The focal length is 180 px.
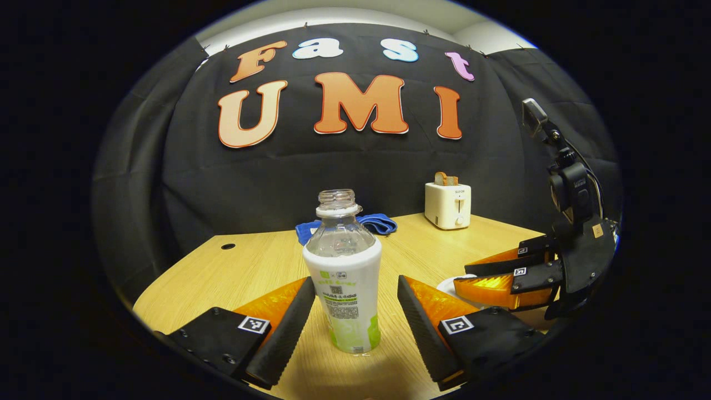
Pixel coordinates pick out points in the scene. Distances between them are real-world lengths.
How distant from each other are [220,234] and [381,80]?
3.033 feet

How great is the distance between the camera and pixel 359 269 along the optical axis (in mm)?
108

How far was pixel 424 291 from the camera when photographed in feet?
0.365

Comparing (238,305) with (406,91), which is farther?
(406,91)

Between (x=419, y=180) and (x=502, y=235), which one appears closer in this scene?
(x=502, y=235)

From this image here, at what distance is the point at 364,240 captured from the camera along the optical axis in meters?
0.120

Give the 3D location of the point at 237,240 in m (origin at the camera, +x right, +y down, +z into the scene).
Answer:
(-0.405, 0.145, 0.504)

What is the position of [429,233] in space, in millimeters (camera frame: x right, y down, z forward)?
(228, 104, 505)

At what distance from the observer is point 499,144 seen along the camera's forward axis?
605 mm

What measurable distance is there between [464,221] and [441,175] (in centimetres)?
20.0

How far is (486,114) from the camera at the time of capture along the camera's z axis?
1.884 ft

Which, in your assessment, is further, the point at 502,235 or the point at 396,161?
the point at 396,161

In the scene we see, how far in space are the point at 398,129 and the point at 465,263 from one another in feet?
1.763

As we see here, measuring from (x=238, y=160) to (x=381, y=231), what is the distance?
54.9cm

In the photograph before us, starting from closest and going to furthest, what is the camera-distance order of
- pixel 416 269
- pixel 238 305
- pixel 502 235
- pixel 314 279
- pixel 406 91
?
1. pixel 314 279
2. pixel 238 305
3. pixel 416 269
4. pixel 502 235
5. pixel 406 91

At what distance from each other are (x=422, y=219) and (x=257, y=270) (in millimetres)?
580

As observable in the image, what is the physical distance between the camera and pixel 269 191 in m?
0.558

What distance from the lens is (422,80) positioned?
540 mm

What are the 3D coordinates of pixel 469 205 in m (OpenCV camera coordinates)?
(0.381, 0.010, 0.502)

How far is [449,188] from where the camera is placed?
50.0 cm

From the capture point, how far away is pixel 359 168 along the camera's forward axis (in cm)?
60.6

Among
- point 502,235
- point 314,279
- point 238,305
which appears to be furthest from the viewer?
point 502,235

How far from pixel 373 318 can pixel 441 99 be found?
2.724ft
